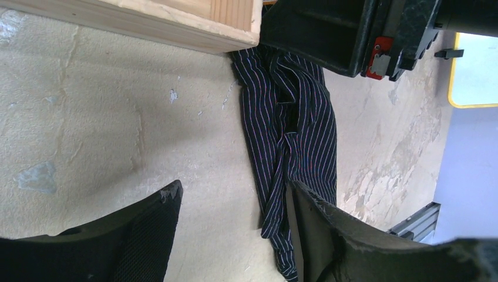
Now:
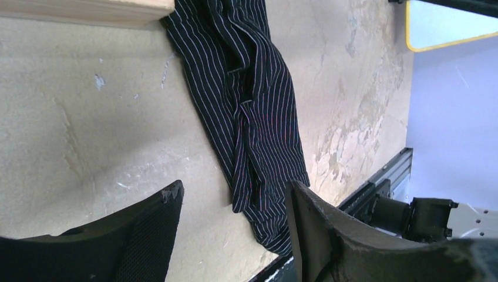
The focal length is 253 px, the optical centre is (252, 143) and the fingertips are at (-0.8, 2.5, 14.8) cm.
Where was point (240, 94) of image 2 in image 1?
[286, 125]
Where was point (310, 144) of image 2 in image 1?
[342, 183]
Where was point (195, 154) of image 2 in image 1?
[238, 175]
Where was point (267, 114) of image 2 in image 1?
[309, 147]
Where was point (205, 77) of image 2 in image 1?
[259, 105]
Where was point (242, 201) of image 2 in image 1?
[271, 227]
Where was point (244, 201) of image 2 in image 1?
[273, 228]
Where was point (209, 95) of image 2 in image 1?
[259, 122]
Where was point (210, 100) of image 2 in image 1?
[259, 127]
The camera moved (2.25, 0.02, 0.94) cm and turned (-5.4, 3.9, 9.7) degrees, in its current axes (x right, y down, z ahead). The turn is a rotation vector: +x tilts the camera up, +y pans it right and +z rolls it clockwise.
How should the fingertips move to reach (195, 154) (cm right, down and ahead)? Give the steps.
In image 1: (238, 175)
Lens distortion: small
Without the rotation = (238, 175) rotated by (5.4, -3.9, -9.7) degrees = (224, 155)
Parallax in x = 224 - 195 = 29 px
Pixels from centre = 224 - 252 = -28 px
Depth = (focal length * move right - pixels from centre * move ahead) / parallax = (253 * 2.25 - (-28) * 0.94) / 29 = (569.25 - (-26.32)) / 29 = 595.57 / 29 = 20.5 cm
Right of the camera = (x - centre x) * depth / focal length = (195 - 252) * 20.5 / 253 = -4.6 cm
Down from the camera = (y - centre y) * depth / focal length = (154 - 143) * 20.5 / 253 = 0.9 cm
From the fingertips = (right, down, depth) - fingertips = (-4.6, 0.9, 20.5) - (-0.8, 2.5, 14.8) = (-3.8, -1.6, 5.7) cm
Between the fingers? no
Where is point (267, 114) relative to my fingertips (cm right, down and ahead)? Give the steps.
In image 1: (309, 147)
Lens distortion: small
Without the rotation = (309, 147) rotated by (5.4, -3.9, -9.7) degrees = (289, 115)
Parallax in x = 289 - 267 = 22 px
Pixels from centre = 289 - 252 = 37 px
Depth = (focal length * move right - pixels from centre * move ahead) / parallax = (253 * 2.25 - 37 * 0.94) / 22 = (569.25 - 34.78) / 22 = 534.47 / 22 = 24.3 cm
Right of the camera = (x - centre x) * depth / focal length = (267 - 252) * 24.3 / 253 = 1.4 cm
Down from the camera = (y - centre y) * depth / focal length = (114 - 143) * 24.3 / 253 = -2.8 cm
From the fingertips = (right, down, depth) - fingertips = (1.4, -2.8, 24.3) - (-0.8, 2.5, 14.8) = (2.2, -5.3, 9.5) cm
Between the fingers? no
